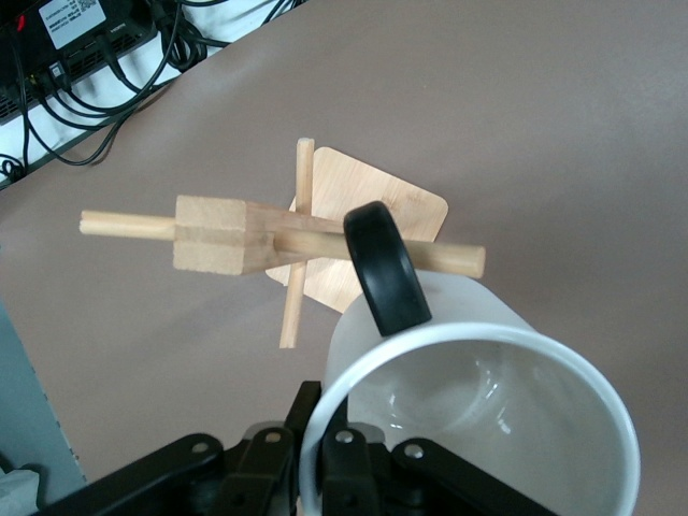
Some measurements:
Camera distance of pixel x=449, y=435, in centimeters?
19.7 cm

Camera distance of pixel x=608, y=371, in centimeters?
43.6 cm

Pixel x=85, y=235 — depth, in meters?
0.525 m

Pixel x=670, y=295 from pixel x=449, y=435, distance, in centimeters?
36.5 cm

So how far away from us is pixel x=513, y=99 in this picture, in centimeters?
43.6 cm

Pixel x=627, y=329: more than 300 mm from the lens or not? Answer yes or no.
yes

